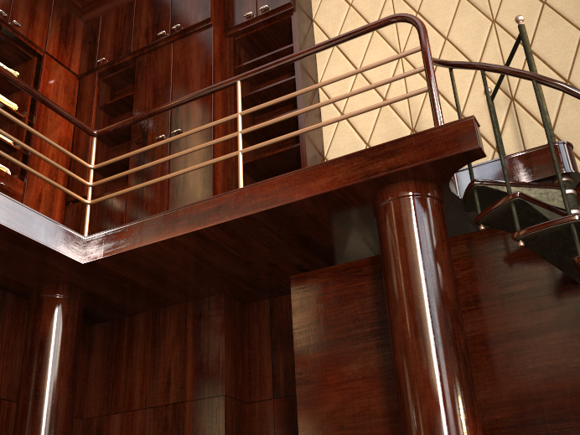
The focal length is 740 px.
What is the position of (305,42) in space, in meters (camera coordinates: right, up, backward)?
(0.11, 1.21, -5.10)

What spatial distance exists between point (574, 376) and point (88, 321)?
3.03 meters

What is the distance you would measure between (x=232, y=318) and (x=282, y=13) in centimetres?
215

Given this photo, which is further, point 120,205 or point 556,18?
point 120,205

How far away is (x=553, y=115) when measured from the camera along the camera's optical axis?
4.19 m

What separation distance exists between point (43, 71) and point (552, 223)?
152 inches

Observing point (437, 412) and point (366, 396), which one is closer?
point (437, 412)

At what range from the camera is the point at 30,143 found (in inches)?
199

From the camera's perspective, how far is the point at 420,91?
11.3 feet

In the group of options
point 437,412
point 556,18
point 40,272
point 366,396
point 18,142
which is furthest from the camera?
point 556,18

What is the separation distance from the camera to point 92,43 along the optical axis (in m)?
5.75

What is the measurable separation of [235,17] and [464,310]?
2903 millimetres

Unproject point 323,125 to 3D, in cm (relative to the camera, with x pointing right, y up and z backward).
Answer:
(17, 45, -365)

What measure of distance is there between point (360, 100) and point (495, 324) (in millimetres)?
2012

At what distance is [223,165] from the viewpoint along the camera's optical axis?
480 cm

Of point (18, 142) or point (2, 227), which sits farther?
point (18, 142)

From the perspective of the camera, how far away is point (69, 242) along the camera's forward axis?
3.97 meters

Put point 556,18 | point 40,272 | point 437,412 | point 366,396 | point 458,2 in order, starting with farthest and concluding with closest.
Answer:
point 458,2, point 556,18, point 40,272, point 366,396, point 437,412

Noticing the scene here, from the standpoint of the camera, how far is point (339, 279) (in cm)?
379

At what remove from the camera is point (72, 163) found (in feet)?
17.5

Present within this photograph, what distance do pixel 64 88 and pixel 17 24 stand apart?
22.8 inches

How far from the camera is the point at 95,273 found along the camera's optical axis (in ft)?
13.6

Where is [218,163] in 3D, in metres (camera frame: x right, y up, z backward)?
(-0.46, 0.34, -4.75)
